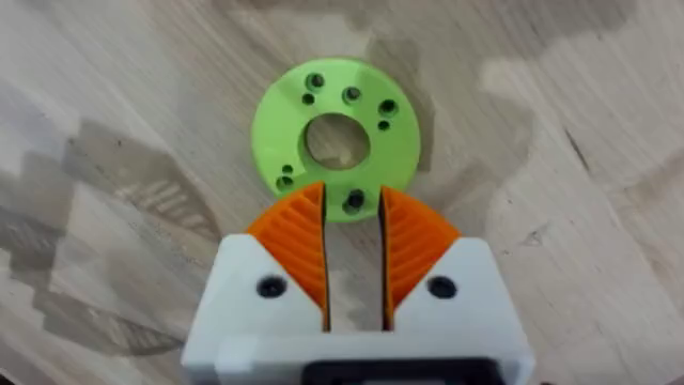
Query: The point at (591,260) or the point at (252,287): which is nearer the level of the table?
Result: The point at (591,260) is lower.
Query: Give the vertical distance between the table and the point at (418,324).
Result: Its height is 14.6 cm.
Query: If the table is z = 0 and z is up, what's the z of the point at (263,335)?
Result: Its height is 15.2 cm.
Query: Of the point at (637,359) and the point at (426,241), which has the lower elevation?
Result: The point at (637,359) is lower.
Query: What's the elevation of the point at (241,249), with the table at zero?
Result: It's 12.6 cm up.
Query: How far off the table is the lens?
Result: The camera is at 21.2 cm.
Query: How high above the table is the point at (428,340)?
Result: It's 15.0 cm up.
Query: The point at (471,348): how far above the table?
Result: It's 15.0 cm up.
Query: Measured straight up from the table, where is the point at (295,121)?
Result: Its height is 2.0 cm.
